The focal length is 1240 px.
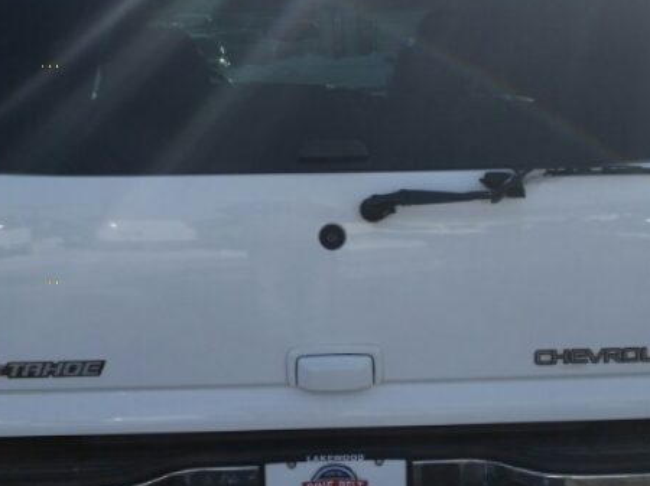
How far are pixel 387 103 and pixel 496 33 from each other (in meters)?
0.37

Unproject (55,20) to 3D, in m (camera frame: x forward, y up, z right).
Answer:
(3.07, 0.55, -0.67)

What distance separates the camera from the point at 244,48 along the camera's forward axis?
11.0 ft

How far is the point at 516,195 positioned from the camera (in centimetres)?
288

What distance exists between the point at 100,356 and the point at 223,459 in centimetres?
38

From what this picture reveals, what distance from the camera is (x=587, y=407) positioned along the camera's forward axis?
300cm

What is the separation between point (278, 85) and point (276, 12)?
1.01 ft

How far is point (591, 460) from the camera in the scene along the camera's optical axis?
2.96m

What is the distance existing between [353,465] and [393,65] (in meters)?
1.08

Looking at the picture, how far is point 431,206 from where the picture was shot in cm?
290

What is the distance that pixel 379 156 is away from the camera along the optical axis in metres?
2.91

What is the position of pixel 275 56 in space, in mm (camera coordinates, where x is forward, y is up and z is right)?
(3332, 501, -134)

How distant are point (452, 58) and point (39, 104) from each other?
1029 mm

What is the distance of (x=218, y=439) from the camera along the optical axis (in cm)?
298

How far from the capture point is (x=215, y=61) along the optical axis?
3.30 metres

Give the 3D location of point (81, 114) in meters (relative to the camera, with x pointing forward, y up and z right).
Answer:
(2.96, 0.31, -0.58)

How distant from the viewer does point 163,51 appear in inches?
121

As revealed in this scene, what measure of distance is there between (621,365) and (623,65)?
0.74m
